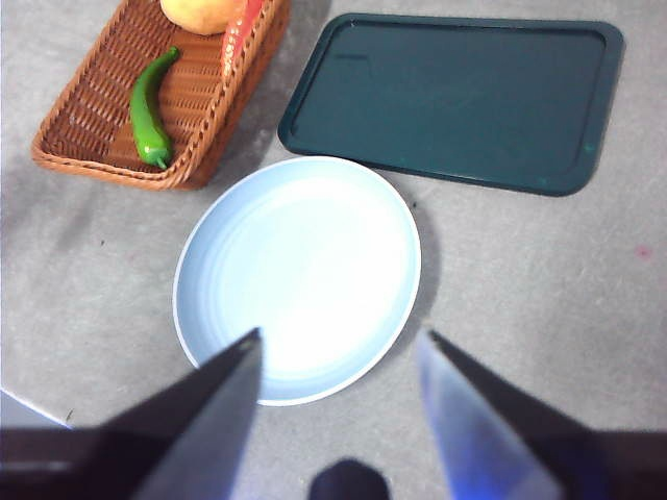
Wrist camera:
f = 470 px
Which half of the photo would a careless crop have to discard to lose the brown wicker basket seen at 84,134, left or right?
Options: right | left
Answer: left
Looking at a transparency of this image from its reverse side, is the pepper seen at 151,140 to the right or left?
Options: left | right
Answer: right
